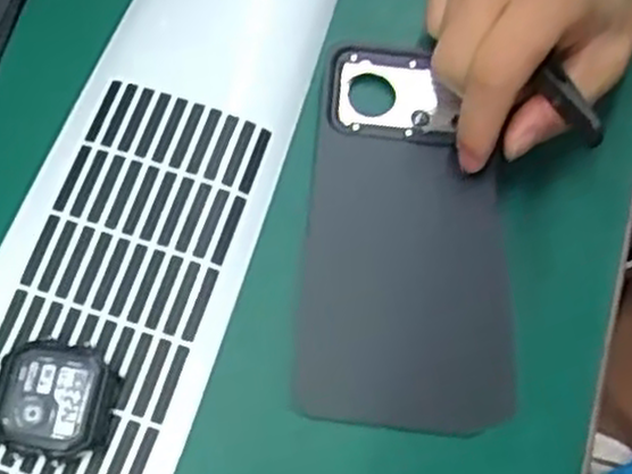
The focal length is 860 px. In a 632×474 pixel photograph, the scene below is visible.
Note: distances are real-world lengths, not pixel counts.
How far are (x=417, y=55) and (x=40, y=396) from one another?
201 millimetres

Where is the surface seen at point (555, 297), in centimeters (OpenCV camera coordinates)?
(9.2, 2.3, 33.9)

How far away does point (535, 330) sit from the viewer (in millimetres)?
333

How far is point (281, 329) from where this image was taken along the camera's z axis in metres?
0.33

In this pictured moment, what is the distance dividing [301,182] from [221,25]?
7.7 cm

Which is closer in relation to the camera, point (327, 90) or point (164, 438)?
point (164, 438)

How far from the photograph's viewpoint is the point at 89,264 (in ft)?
1.07

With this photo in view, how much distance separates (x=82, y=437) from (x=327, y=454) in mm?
86

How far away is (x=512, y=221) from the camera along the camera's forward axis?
0.35m

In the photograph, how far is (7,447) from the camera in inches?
11.61

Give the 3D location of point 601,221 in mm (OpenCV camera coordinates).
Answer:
(113, -6, 350)

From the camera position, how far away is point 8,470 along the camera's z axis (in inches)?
11.76

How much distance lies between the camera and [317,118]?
351 millimetres

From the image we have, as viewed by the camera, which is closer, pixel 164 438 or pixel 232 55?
pixel 164 438

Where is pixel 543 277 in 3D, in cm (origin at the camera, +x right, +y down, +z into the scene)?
(8.9, 1.6, 34.1)

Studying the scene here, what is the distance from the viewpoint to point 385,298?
0.34 metres

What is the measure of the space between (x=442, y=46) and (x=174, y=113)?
0.356ft

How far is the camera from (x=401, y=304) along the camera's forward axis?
33.8 centimetres

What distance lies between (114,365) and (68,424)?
0.03 metres

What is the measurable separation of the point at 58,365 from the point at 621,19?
242 millimetres

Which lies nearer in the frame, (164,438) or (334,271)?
(164,438)
